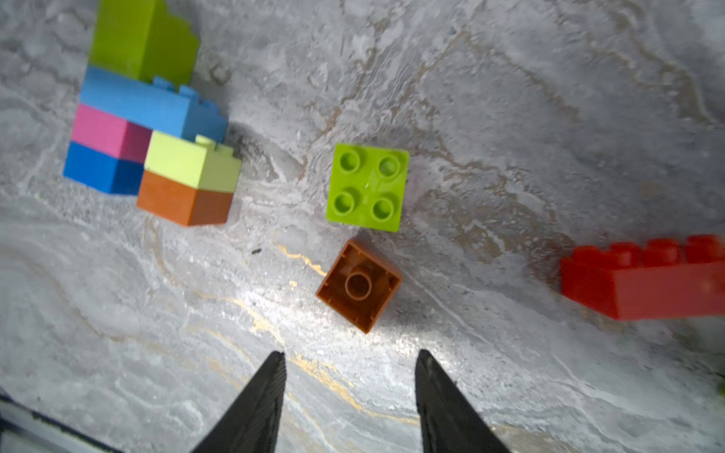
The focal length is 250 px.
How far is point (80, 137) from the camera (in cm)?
13.3
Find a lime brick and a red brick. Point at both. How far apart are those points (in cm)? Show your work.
Lime brick: pixel (366, 188), depth ≈ 10.5 cm
Red brick: pixel (642, 282), depth ≈ 10.1 cm
Offset across the image ≈ 11.5 cm
Depth offset = 10.5 − 10.1 = 0.4 cm
Straight-line distance = √(offset across the image² + depth offset²) = √(11.5² + 0.4²) = 11.5 cm
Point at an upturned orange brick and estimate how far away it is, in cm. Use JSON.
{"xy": [359, 285], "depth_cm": 12.9}
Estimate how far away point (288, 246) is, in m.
0.151
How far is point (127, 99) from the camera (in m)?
0.128
